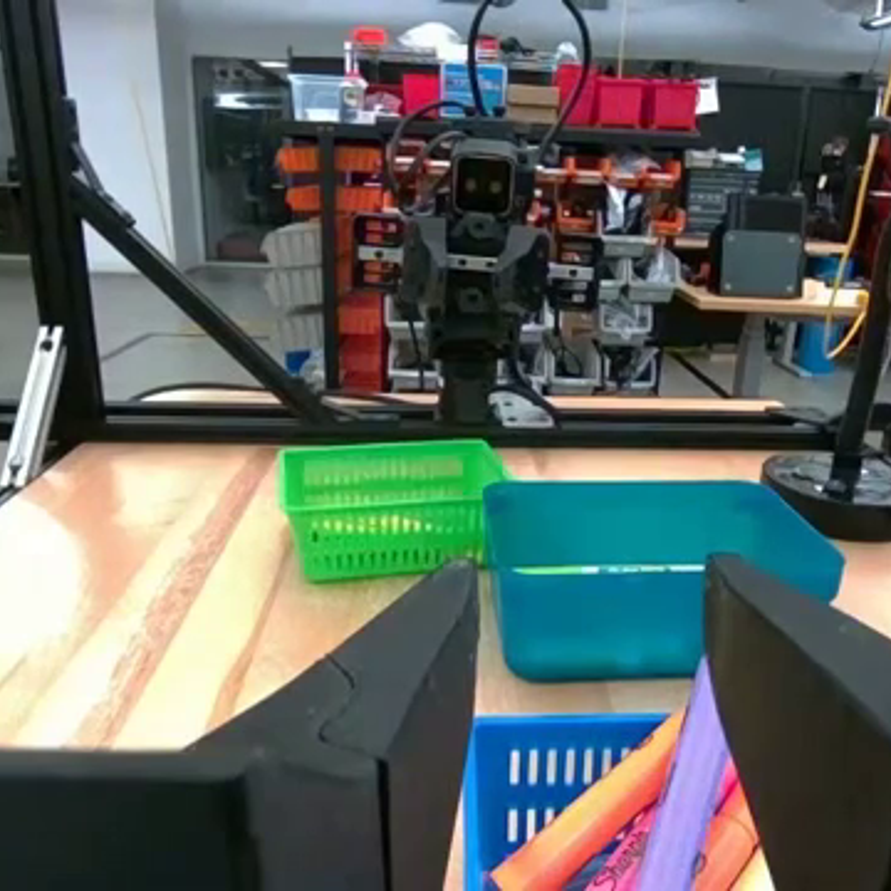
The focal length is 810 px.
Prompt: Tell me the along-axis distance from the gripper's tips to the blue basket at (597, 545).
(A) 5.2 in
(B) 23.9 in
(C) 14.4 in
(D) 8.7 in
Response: (C)

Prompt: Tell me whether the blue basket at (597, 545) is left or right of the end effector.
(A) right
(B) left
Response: (A)

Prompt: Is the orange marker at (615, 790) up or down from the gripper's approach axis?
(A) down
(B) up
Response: (A)

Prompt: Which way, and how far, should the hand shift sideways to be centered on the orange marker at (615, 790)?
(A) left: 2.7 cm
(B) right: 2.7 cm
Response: (B)

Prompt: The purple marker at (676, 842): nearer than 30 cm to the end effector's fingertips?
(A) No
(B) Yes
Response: (B)

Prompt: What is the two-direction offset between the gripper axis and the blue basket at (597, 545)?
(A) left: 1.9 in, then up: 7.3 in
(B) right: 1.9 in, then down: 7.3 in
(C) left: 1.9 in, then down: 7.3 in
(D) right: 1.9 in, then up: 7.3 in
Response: (B)

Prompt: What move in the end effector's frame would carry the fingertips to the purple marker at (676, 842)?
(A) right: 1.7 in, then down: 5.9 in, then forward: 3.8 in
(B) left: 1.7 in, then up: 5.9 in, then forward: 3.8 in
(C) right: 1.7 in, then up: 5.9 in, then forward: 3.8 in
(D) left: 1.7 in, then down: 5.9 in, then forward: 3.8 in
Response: (A)

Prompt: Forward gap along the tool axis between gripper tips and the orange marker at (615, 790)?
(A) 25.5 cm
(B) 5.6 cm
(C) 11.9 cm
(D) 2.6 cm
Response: (C)

